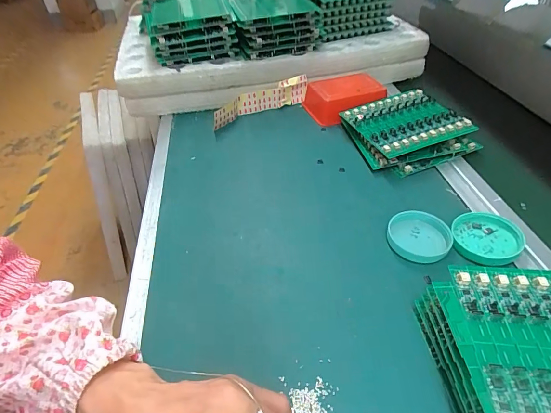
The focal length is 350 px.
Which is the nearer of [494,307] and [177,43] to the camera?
[494,307]

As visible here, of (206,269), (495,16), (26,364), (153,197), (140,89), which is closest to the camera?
(26,364)

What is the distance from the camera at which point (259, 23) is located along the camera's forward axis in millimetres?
563

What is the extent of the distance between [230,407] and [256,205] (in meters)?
0.261

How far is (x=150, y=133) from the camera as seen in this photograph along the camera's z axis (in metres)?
0.900

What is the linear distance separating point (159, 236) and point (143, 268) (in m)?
0.043

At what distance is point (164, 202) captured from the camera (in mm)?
437

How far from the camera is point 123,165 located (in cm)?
98.1

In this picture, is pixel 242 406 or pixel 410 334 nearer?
pixel 242 406

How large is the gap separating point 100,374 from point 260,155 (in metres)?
0.343

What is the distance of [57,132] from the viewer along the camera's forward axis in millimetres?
2086

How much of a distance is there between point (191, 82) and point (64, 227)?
77.94 inches

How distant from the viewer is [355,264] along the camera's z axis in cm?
36.2

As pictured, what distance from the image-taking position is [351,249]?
0.375m

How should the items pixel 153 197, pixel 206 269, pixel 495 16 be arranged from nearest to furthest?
1. pixel 206 269
2. pixel 153 197
3. pixel 495 16

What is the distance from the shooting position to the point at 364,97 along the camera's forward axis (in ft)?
1.866

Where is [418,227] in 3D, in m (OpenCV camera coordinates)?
(0.160, 0.024, 0.388)

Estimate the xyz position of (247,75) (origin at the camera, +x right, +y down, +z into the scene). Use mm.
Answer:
(-47, -222, 588)

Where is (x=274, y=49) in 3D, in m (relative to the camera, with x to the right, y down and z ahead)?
(-0.002, -0.269, 0.593)

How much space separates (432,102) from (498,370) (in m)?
0.417

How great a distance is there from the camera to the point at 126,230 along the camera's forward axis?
1.121 m

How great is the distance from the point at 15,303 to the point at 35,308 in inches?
1.35

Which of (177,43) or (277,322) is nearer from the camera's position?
(277,322)
